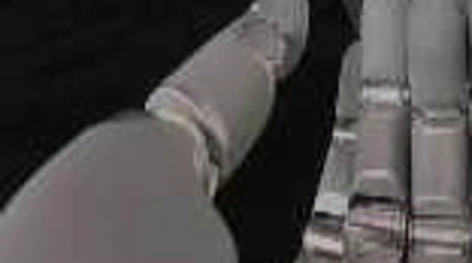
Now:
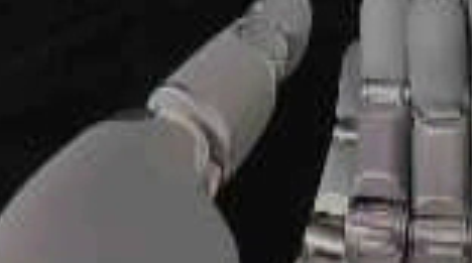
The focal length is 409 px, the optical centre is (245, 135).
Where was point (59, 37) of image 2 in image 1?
[50, 45]
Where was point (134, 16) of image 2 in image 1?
[126, 31]
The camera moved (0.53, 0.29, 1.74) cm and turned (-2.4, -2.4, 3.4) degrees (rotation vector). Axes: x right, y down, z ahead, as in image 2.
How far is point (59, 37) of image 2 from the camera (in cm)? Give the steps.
Same point in image 1: (50, 45)
Lens distortion: too large to triangulate
Estimated depth ≈ 102.6 cm
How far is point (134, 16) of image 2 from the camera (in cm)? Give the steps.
Same point in image 1: (126, 31)
Lens distortion: too large to triangulate
Estimated depth ≈ 100.5 cm
